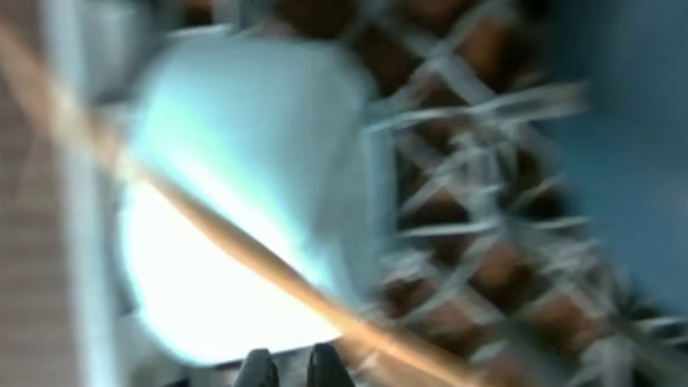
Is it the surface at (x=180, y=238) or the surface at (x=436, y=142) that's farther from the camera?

Of the surface at (x=180, y=238) and the surface at (x=436, y=142), the camera is farther from the surface at (x=436, y=142).

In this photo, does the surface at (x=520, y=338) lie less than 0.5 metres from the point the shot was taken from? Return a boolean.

True

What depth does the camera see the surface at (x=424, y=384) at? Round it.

In camera coordinates, the surface at (x=424, y=384) has a depth of 0.28 metres.

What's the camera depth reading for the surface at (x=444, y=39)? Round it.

The surface at (x=444, y=39) appears at a camera distance of 0.26 metres.

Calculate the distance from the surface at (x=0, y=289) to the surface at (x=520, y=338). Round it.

The straight-line distance between the surface at (x=0, y=289) and the surface at (x=520, y=338) is 0.27 metres.

